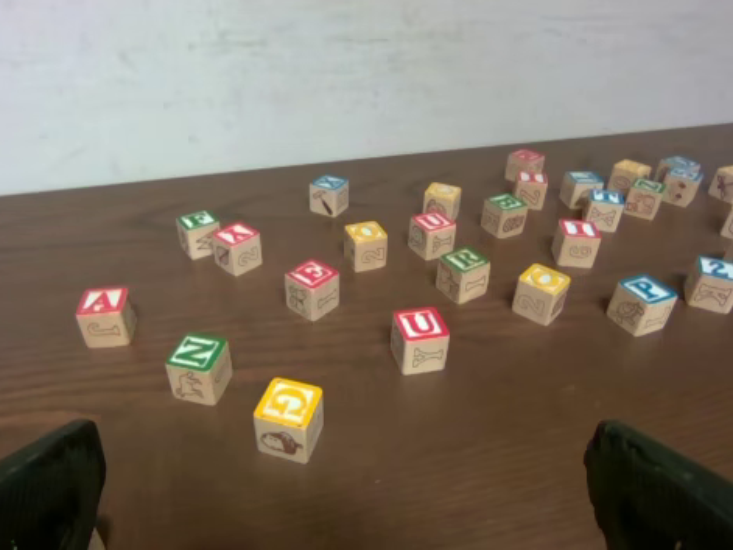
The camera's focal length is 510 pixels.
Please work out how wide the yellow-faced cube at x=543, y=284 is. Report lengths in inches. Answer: approximately 1.4 in
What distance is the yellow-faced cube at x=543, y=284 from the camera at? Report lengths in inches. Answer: approximately 14.4 in
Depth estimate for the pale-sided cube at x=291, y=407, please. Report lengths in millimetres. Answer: approximately 272 mm
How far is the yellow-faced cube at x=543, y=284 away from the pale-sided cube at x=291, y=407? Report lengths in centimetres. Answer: approximately 20.7 cm
